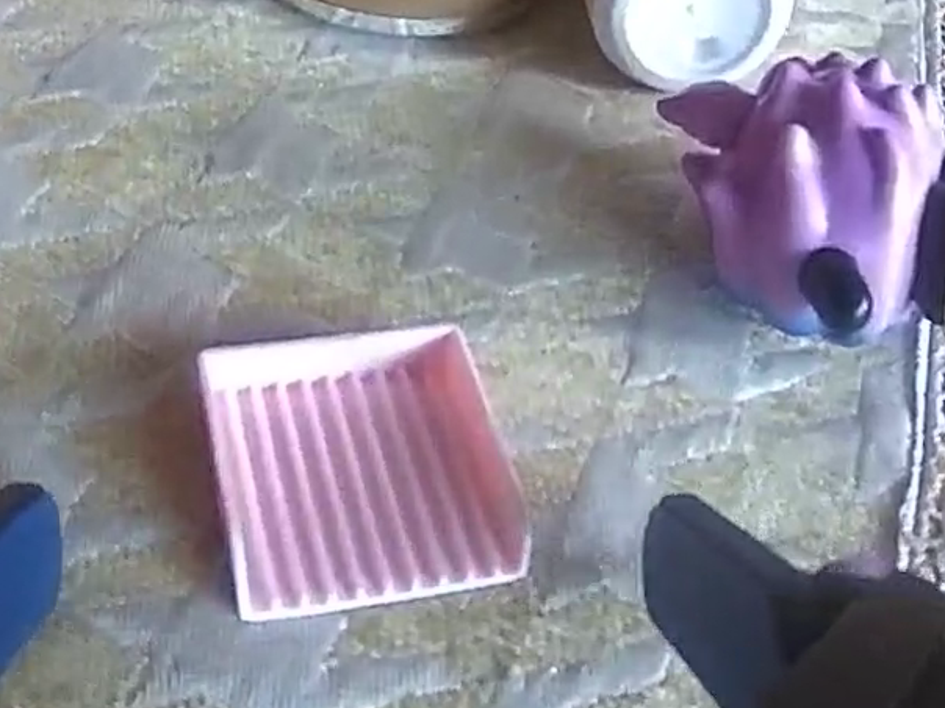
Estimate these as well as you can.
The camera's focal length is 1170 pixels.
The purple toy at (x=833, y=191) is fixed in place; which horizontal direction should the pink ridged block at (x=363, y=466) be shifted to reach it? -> right
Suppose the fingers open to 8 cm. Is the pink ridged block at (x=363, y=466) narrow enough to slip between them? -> Yep
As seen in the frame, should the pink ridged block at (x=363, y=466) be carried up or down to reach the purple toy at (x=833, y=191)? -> up
